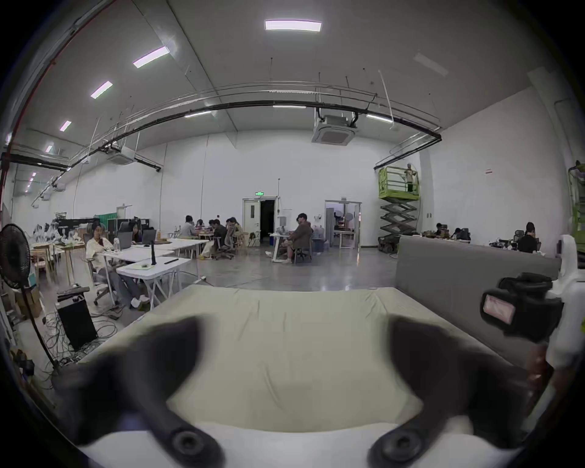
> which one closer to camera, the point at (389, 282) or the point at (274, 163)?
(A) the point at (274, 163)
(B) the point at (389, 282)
B
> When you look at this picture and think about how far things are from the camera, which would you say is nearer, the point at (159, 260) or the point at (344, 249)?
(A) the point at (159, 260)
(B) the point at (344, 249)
A
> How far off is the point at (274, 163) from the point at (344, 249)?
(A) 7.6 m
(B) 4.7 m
B
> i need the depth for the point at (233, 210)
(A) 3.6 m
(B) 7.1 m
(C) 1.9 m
B
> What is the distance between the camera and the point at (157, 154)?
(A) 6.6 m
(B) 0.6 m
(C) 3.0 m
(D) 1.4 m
A
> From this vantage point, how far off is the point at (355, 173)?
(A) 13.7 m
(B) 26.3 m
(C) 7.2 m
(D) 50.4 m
C
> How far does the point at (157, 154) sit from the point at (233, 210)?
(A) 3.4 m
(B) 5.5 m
B
